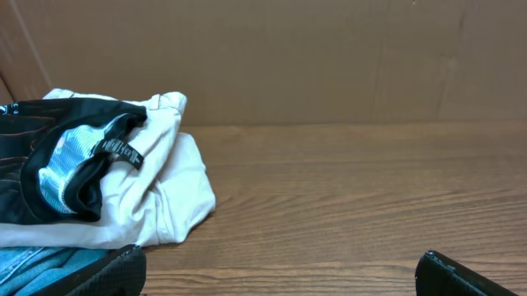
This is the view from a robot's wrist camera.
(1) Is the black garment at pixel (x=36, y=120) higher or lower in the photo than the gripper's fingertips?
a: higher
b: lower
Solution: a
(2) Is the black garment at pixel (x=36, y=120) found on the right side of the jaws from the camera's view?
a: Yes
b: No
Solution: b
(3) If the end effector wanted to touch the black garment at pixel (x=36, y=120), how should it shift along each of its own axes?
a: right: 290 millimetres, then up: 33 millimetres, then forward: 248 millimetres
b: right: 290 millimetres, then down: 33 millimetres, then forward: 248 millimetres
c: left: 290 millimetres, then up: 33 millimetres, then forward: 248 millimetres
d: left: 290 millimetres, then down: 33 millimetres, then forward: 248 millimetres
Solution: d
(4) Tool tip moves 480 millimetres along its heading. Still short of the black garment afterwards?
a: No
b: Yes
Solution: a
